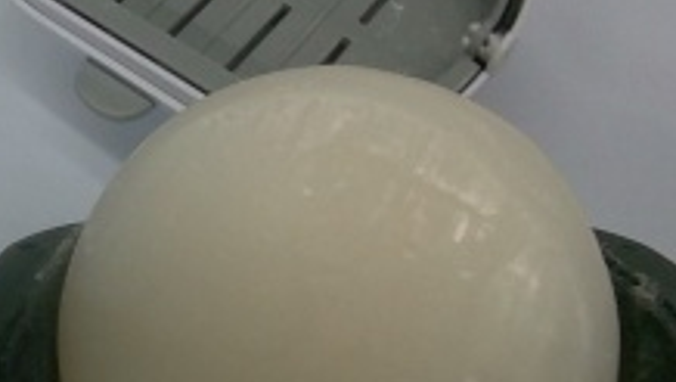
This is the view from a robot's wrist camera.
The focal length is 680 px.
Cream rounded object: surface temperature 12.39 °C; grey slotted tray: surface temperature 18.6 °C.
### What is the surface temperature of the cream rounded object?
12.39 °C

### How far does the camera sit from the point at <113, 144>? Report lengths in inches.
7.5 inches

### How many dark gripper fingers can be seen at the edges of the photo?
Two

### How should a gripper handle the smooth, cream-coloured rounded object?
Hold it gently but securely by its sides, as its smooth surface could slip.

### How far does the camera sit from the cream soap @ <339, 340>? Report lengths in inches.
2.8 inches

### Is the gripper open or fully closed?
Open, with fingers apart

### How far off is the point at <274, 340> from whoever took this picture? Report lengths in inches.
2.8 inches

